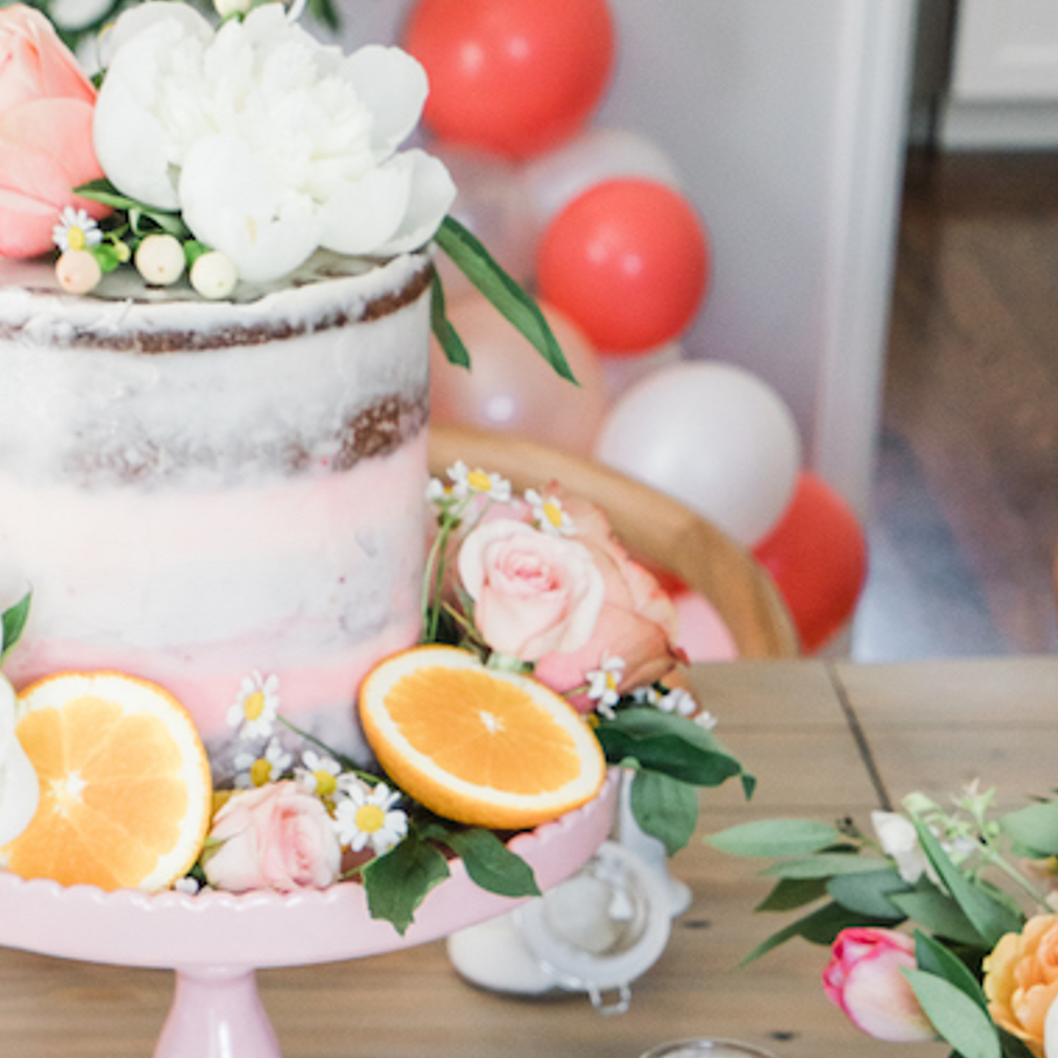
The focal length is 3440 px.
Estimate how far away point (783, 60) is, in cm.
216.1
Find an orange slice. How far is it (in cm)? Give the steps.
Position in the image: (478, 741)
Edges: (361, 688), (598, 791)
Span in pixels = √((598 - 361)² + (791 - 688)²) = 258 px
True span ≈ 7.8 cm
Distance from the camera = focal length · true span / span in pixels = 3440 · 7.8 / 258 = 104.0 cm
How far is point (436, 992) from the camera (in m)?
1.24
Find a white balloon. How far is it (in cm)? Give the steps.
Position in the image: (707, 445)
Edges: (615, 400), (794, 484)
Span in pixels = √((794 - 615)² + (484 - 400)²) = 198 px
True span ≈ 11.3 cm
Distance from the camera = focal length · true span / span in pixels = 3440 · 11.3 / 198 = 196.3 cm
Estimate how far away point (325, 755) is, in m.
1.04
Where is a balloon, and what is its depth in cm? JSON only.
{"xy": [512, 48], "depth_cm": 198.5}
